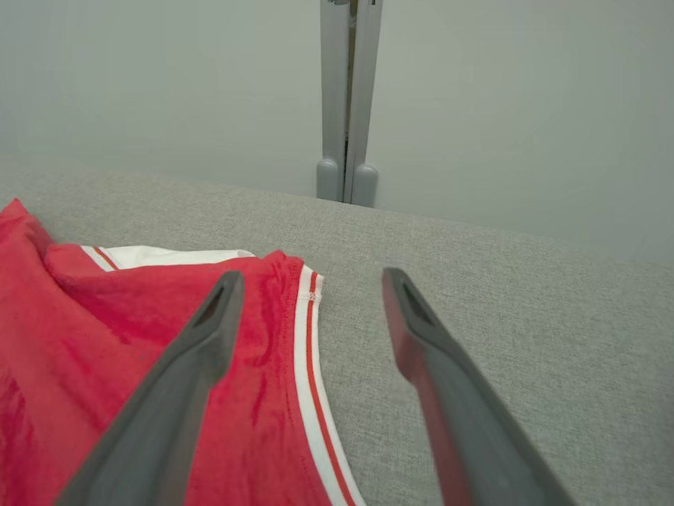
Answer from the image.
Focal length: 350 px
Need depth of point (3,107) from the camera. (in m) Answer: 0.711
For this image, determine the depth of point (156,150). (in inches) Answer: 27.1
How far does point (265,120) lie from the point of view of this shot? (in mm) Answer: 582
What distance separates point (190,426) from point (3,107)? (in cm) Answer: 105.5
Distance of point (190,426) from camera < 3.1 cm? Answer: nope
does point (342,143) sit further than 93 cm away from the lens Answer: nope
